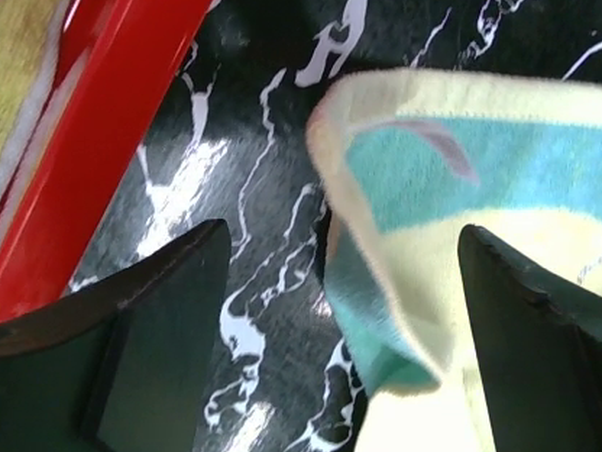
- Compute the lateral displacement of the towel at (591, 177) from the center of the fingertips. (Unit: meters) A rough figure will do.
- 0.10 m right
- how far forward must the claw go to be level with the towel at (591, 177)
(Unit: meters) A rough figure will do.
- About 0.07 m
